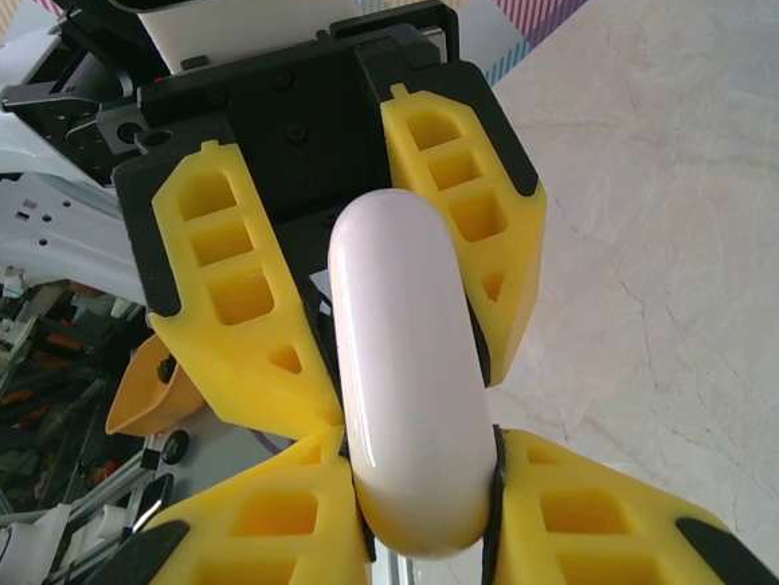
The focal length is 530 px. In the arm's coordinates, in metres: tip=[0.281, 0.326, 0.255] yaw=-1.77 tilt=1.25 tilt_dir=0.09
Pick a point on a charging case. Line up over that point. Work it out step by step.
Charging case: pixel (407, 370)
Going straight down, the gripper lands at: (429, 463)
Error right in the image ≈ 0.016 m, ignoring height (the point only appears left of the landing spot because of the viewpoint)
Error up in the image ≈ 0.003 m
Image right, in the arm's axes = (cos(yaw), sin(yaw)) = (cos(-1.77), sin(-1.77)) = (-0.198, -0.980)
Image up, in the arm's axes = (-sin(yaw), cos(yaw)) = (0.980, -0.198)
Move = error right · image right + error up · image up = 0.016 · (-0.198, -0.980) + 0.003 · (0.980, -0.198) = (0.000, -0.016) m
Target = tip + move = (0.281, 0.326) + (0.000, -0.016) = (0.281, 0.310) m
Distance to move = √(0.000² + (-0.016)²) = 0.016 m
Lined up before the move (within 0.02 m)? 0.016 < 0.02, so yes
